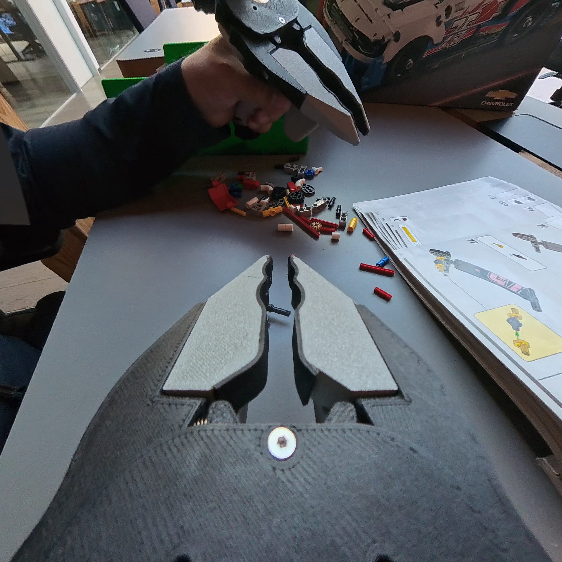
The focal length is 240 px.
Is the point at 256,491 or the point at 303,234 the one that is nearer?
the point at 256,491

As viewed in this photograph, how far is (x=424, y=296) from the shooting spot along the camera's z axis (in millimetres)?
198

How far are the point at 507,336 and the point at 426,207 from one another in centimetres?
17.0

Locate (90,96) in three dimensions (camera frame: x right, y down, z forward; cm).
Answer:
(-255.3, -248.3, 316.7)

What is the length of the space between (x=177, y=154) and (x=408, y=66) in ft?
1.44

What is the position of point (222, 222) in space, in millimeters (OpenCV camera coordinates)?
(-70, -70, 282)

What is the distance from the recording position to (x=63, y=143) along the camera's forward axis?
26.2cm

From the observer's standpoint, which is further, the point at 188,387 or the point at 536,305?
the point at 536,305

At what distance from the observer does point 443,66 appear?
0.40m

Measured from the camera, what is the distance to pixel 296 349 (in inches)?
3.10

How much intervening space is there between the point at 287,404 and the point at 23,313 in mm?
432

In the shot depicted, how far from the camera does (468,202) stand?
27.3 cm

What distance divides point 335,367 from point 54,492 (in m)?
0.20

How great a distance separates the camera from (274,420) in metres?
0.16

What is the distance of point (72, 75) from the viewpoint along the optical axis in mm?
3153

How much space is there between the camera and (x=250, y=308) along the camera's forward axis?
3.68 inches

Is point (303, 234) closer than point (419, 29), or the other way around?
point (303, 234)

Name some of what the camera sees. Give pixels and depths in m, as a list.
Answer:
- thin black pin (278, 310): 0.193 m
- long red axle (377, 270): 0.222 m
- short red pin (382, 294): 0.205 m
- dark sleeve (106, 152): 0.269 m
- printed set box (441, 51): 0.391 m
- green bin (267, 146): 0.361 m
